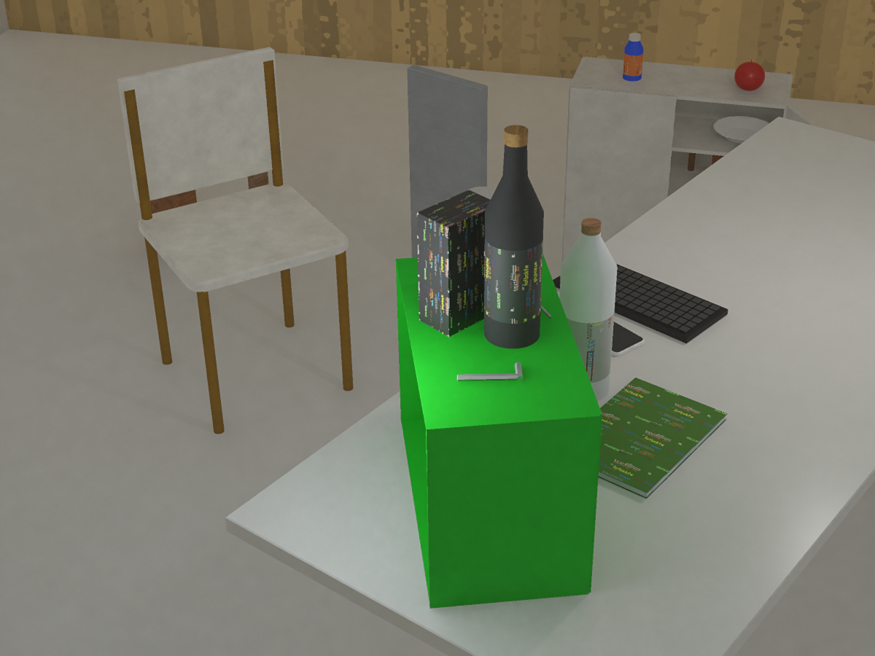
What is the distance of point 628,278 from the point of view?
8.342 feet

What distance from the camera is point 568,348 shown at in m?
1.83

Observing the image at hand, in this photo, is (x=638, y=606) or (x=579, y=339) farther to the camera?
(x=579, y=339)

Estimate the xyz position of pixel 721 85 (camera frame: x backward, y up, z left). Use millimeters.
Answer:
(-3606, 639, -749)

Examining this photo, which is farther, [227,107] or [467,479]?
[227,107]

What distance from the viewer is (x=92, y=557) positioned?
318.0 cm

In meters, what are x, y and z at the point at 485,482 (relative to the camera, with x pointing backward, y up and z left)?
(-1.735, -0.196, -0.062)

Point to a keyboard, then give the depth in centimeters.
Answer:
(662, 305), 246.0 centimeters

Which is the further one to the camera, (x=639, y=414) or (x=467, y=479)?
(x=639, y=414)

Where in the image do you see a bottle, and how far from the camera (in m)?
(513, 251), 1.753 m

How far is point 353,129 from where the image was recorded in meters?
5.21

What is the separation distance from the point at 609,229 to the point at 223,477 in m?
1.26

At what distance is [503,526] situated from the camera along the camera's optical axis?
1778mm

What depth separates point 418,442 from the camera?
214.4 centimetres

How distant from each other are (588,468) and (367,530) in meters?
0.39

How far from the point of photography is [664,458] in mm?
2092

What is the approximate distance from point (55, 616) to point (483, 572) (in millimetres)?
1535

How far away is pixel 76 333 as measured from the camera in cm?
400.4

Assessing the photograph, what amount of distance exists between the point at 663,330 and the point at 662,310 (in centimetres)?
5.3
